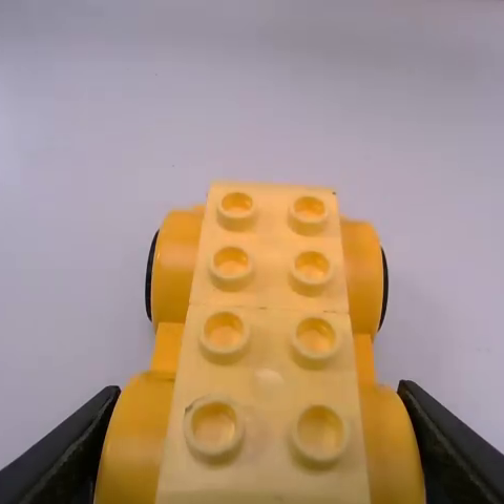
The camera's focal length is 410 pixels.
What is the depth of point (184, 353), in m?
0.075
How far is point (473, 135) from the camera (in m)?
0.198
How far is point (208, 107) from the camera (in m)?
0.192
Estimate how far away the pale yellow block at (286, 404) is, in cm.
7.1
